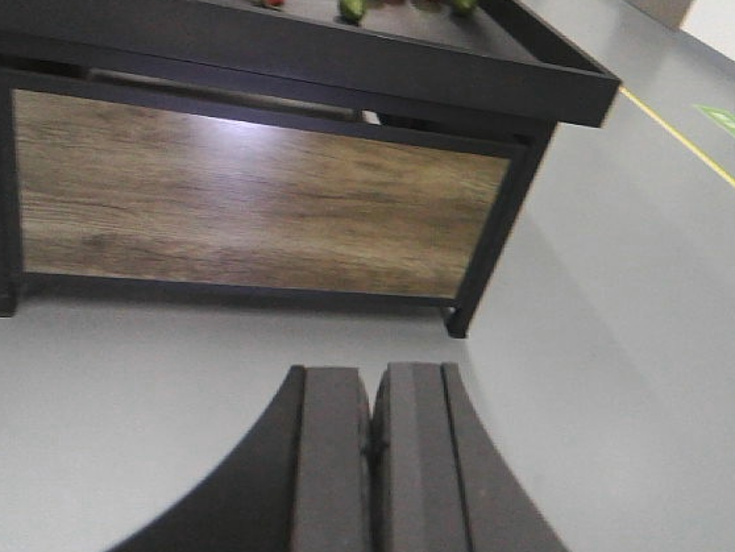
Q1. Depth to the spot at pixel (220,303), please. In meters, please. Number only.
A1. 1.501

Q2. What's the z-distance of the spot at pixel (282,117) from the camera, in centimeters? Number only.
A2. 115.1

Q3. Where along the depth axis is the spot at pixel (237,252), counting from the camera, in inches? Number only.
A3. 52.1

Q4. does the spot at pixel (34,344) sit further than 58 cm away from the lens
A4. yes

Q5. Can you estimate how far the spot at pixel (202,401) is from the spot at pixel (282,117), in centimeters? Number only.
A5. 56.4

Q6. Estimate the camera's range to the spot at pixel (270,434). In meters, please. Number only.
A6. 0.102

